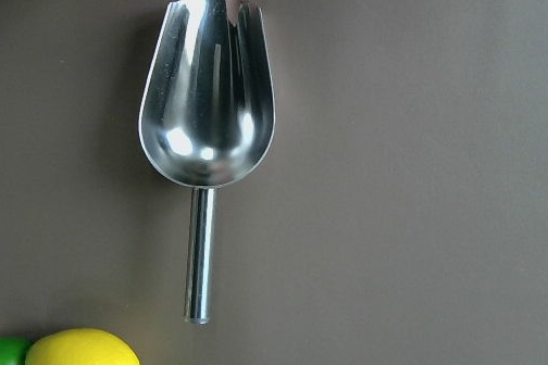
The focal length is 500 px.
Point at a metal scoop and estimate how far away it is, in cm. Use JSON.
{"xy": [208, 102], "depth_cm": 38.0}
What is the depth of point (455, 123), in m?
0.387
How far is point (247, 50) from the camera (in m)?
0.373
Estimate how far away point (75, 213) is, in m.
0.409
